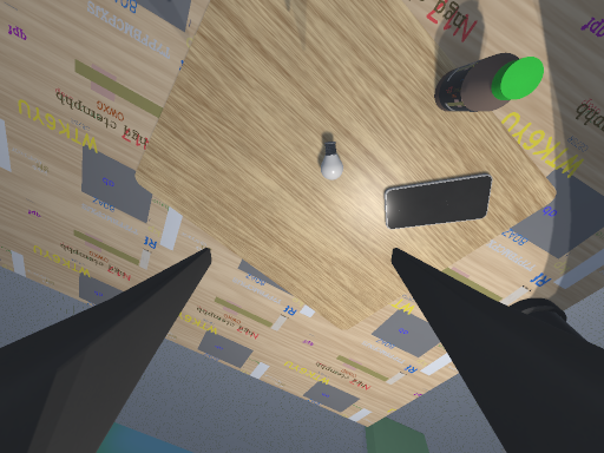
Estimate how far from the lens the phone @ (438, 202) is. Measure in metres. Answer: around 0.349 metres
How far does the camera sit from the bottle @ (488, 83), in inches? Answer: around 8.0 inches
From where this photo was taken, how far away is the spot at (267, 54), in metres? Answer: around 0.299 metres
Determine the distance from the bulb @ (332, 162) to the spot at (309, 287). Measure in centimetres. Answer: around 26.6 centimetres
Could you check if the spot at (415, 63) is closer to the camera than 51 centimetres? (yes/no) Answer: yes
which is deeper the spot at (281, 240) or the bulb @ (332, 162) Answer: the spot at (281, 240)
